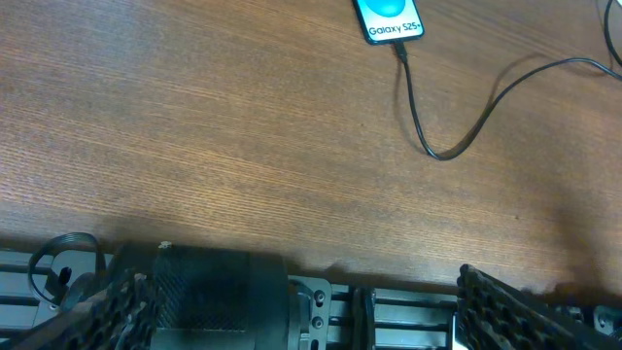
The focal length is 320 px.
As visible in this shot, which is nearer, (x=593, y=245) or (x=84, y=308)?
(x=84, y=308)

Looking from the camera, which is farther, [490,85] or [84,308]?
[490,85]

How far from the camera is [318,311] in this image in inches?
10.25

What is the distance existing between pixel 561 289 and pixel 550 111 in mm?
225

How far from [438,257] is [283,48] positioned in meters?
0.27

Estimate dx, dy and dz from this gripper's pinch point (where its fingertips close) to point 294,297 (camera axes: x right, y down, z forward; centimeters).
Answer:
(-1.3, 6.5, 15.8)

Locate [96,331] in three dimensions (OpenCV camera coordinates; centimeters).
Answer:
(-4.7, 3.4, 6.9)

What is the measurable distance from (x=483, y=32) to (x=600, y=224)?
11.43 inches

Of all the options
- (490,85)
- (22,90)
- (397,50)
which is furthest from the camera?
(490,85)

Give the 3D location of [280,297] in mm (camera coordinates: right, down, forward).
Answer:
(-13, 51, 132)

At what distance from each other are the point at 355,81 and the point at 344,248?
17.4 centimetres

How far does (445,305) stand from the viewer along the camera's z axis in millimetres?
314

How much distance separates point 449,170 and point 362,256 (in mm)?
141

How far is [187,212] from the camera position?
0.27 m

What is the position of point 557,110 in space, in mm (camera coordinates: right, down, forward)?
(330, -88, 419)

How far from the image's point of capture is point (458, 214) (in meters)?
0.34

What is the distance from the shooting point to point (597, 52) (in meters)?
0.47

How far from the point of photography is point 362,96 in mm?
335

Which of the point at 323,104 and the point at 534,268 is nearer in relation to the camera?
the point at 323,104

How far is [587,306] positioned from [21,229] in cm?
53.8

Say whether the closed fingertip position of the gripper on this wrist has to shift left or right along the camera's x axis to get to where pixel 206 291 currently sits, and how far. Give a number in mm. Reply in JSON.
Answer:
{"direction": "left", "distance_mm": 38}

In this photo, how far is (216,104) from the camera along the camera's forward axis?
0.948ft

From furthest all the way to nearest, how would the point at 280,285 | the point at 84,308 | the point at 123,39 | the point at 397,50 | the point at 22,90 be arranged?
the point at 397,50 > the point at 123,39 > the point at 22,90 > the point at 280,285 > the point at 84,308

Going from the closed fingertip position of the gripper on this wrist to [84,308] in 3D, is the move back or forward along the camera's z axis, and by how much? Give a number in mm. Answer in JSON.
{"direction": "back", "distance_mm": 27}

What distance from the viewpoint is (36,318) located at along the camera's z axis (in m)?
0.20

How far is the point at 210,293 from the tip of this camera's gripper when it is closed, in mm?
44

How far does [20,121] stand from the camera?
0.798 feet
